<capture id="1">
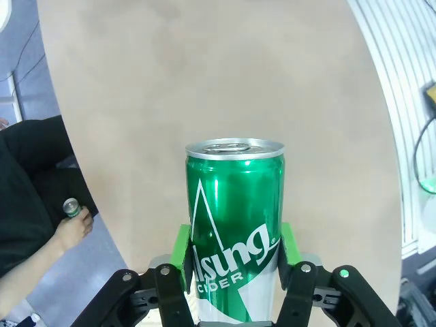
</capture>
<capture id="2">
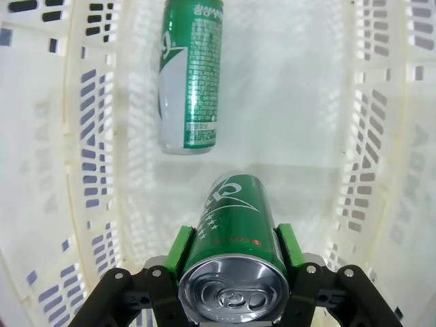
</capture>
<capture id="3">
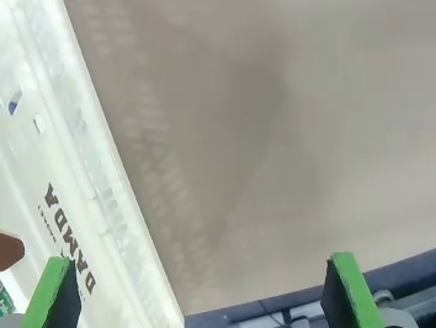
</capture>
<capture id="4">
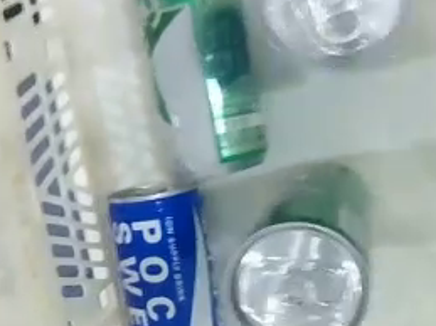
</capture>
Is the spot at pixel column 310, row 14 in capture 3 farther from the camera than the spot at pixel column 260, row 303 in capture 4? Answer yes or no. Yes.
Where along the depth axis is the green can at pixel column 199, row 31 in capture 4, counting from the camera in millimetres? 284 millimetres.
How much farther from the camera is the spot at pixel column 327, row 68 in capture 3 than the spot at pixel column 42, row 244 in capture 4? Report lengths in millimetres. 51 millimetres.
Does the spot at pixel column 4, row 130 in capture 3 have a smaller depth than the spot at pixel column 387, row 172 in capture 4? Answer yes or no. Yes.
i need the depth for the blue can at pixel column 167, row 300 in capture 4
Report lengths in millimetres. 316 millimetres.
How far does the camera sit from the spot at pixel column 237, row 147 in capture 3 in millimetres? 364 millimetres.
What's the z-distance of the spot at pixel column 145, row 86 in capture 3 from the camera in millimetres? 343 millimetres.
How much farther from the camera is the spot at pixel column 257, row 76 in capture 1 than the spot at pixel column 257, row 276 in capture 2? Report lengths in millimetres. 281 millimetres.
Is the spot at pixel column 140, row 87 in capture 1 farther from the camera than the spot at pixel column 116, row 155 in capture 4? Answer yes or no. Yes.
